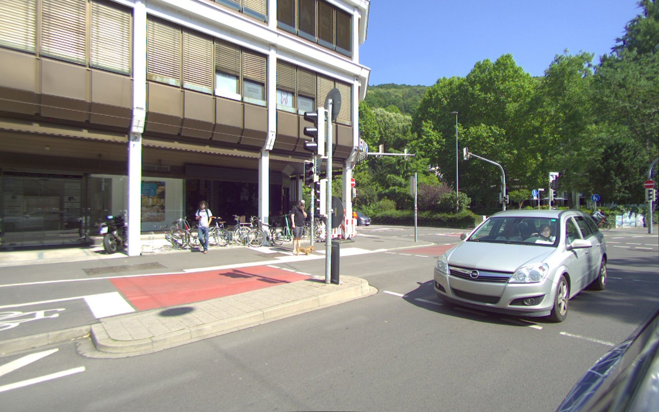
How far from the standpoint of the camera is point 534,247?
4.90 metres

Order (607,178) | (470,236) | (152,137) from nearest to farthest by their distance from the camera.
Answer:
(470,236) < (152,137) < (607,178)

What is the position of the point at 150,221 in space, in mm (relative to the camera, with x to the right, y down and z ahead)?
(-7262, 772, 14146)

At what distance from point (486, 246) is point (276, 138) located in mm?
9903

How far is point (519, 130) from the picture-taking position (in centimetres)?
7284

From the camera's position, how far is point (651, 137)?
31669mm

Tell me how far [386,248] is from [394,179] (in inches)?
1371

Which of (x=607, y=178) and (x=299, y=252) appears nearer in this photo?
(x=299, y=252)

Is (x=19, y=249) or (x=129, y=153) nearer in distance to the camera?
(x=129, y=153)

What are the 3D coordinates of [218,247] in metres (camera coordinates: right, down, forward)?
(-3.89, 1.58, 12.42)

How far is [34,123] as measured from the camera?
939 centimetres

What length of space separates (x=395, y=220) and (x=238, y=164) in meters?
24.8

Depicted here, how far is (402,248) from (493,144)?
71.9m

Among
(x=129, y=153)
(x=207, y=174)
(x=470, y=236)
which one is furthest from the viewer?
(x=207, y=174)

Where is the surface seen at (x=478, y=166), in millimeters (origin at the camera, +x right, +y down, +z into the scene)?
(33031, -7405, 73413)

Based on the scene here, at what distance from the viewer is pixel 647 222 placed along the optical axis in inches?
1159

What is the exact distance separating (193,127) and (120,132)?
7.13ft

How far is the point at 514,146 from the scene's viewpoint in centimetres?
5839

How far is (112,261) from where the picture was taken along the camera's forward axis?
31.1 ft

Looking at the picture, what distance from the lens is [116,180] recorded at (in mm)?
13980

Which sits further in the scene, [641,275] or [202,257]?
[202,257]

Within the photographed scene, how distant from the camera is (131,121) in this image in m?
10.3

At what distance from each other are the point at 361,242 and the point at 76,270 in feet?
34.3
